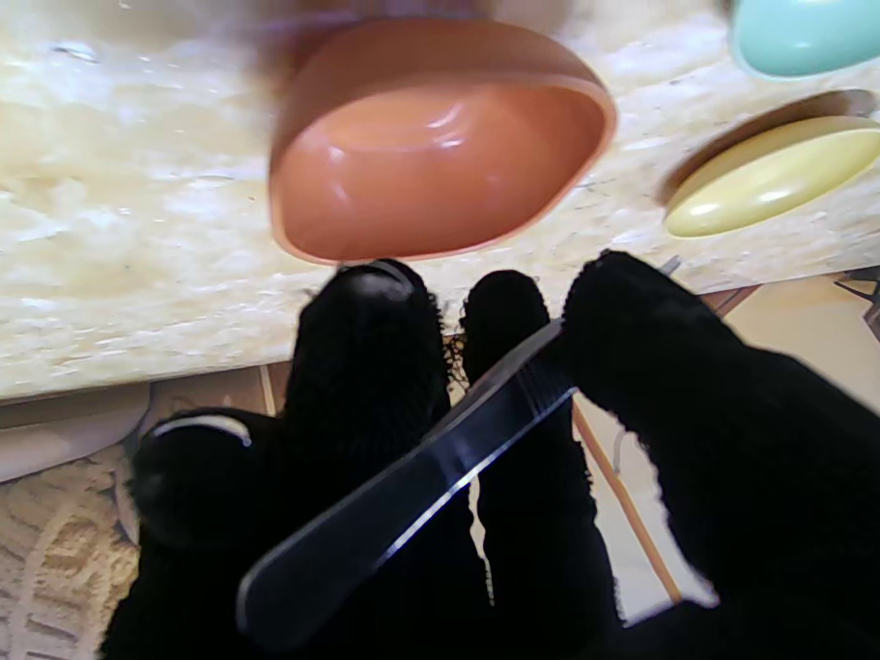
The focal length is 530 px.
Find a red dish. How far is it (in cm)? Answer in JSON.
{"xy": [436, 146], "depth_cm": 18.1}
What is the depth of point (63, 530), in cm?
35.1
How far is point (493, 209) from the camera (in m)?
0.189
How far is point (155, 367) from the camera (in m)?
0.381
